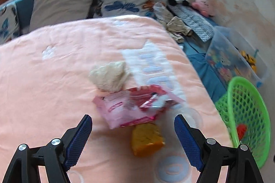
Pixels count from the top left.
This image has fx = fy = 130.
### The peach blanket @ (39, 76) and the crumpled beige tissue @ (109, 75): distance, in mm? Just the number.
163

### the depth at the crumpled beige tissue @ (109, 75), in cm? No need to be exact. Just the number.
18

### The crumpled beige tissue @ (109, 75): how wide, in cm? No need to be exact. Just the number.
4

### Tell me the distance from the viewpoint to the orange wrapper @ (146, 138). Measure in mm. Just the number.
154

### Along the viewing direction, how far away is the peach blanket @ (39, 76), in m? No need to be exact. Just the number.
0.21

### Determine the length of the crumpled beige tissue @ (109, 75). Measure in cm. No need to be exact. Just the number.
6

